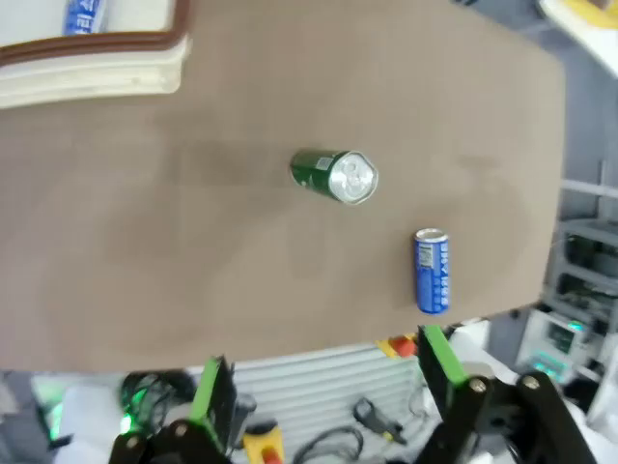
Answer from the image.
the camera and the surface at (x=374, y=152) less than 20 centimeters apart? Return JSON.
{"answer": false}
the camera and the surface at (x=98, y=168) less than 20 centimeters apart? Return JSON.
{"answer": false}
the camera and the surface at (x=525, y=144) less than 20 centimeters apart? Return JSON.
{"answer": false}
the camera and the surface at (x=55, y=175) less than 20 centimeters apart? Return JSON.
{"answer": false}
